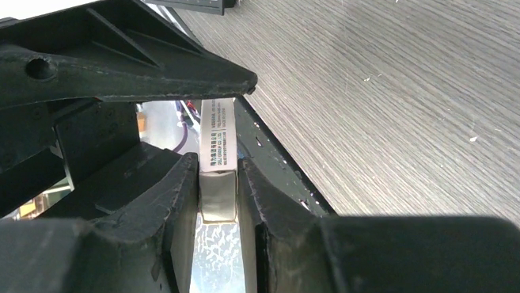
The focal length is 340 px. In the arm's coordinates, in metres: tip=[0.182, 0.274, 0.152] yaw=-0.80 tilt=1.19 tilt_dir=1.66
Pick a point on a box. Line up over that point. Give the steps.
Box: pixel (218, 132)
Spot straight below the gripper: (420, 122)
Error right in the image ≈ 0.002 m
Error up in the image ≈ 0.013 m, ignoring height (the point only appears below the landing spot because of the viewpoint)
Image right, in the arm's axes = (cos(yaw), sin(yaw)) = (cos(-0.80), sin(-0.80)) = (0.697, -0.717)
Image up, in the arm's axes = (-sin(yaw), cos(yaw)) = (0.717, 0.697)
Move = error right × image right + error up × image up = 0.002 × (0.697, -0.717) + 0.013 × (0.717, 0.697) = (0.011, 0.008) m
New position = tip + move = (0.182, 0.274) + (0.011, 0.008) = (0.193, 0.282) m
Length of the move = √(0.011² + 0.008²) = 0.014 m
Lined up before the move (within 0.02 m)? 0.014 < 0.02, so yes
